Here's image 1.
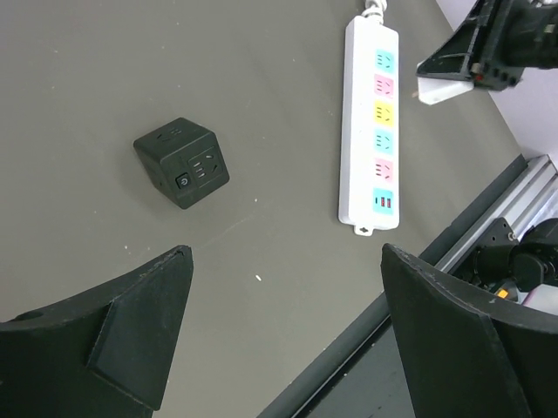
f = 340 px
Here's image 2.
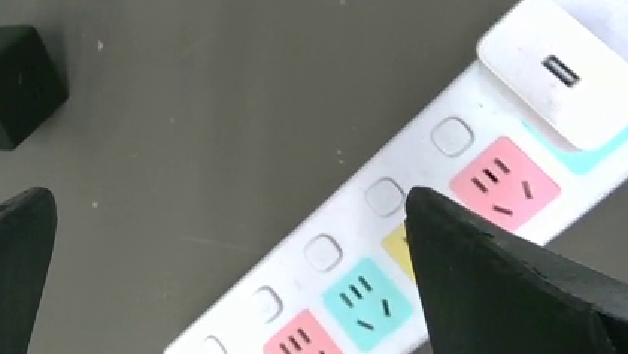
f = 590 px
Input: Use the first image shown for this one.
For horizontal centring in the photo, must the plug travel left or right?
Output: Right
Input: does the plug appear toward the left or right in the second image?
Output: Right
